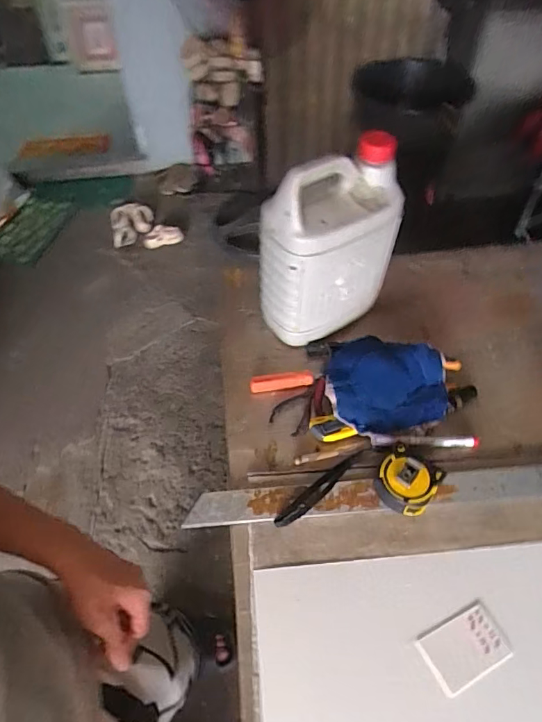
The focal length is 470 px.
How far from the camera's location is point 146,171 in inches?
102.51

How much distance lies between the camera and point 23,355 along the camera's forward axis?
6.186 feet

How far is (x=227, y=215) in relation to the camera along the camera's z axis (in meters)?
2.32

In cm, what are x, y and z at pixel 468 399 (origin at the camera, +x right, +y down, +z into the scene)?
(27.1, 5.3, 64.1)

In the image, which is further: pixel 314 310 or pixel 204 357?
pixel 204 357

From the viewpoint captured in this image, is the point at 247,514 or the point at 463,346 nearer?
the point at 247,514

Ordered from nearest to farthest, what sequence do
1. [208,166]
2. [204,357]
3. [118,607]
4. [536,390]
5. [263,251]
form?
1. [118,607]
2. [263,251]
3. [536,390]
4. [204,357]
5. [208,166]

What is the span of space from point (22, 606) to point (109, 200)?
2.42 metres

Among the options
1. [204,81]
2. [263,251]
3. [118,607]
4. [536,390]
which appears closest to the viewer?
[118,607]

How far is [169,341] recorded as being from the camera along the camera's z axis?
183.2 centimetres

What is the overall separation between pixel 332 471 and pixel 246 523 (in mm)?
122

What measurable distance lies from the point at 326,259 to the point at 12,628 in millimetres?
476

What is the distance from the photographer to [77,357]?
6.161ft

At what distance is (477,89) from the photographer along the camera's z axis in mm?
1714

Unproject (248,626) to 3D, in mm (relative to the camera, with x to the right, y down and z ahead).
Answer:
(-23, 273, 479)

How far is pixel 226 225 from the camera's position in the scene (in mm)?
2254

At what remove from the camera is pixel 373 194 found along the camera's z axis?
1.920 feet

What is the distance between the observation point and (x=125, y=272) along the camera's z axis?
2.11m

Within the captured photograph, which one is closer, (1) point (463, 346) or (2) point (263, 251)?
(2) point (263, 251)

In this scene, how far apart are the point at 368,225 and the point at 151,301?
153.5 cm

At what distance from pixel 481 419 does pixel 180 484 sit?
102.5cm

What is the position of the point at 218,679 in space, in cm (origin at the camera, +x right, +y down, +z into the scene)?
(-12.3, 74.7, 109.5)

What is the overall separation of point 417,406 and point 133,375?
52.07 inches
